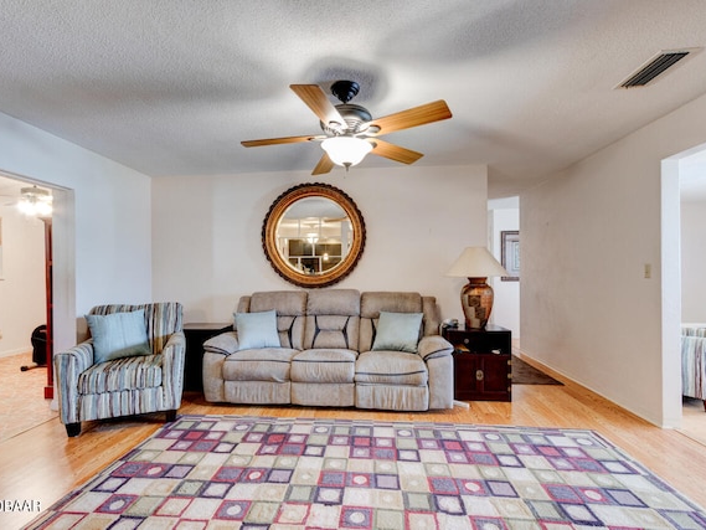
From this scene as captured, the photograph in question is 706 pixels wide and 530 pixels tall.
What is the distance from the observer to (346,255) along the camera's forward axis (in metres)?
4.14

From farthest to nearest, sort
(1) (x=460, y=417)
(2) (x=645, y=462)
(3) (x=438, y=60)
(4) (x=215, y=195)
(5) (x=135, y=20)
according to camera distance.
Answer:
(4) (x=215, y=195)
(1) (x=460, y=417)
(2) (x=645, y=462)
(3) (x=438, y=60)
(5) (x=135, y=20)

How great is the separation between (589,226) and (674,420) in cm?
184

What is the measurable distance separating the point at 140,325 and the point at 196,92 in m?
2.09

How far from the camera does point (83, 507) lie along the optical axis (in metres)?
1.80

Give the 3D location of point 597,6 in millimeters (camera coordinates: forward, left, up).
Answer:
(1620, -1048, 1109)

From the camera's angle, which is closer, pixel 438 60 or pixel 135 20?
pixel 135 20

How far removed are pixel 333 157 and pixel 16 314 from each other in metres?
5.88

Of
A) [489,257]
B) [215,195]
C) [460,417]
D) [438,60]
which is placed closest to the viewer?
[438,60]

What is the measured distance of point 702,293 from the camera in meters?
5.81

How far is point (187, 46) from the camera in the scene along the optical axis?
183 cm

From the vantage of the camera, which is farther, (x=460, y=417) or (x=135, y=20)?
(x=460, y=417)

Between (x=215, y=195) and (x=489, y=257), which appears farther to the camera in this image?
(x=215, y=195)

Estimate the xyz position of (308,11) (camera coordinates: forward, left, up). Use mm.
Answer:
(1600, 197, 1106)

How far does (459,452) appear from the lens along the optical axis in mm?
2426

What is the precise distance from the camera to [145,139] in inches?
123

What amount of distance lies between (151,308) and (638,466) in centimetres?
385

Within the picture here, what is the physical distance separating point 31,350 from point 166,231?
332cm

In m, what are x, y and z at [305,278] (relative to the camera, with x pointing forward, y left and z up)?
(4.16, 0.54, -0.16)

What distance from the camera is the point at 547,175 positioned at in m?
4.54

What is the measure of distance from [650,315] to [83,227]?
16.2 feet

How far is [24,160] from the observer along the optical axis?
9.02 ft

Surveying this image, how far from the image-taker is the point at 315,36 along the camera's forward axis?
1.77m
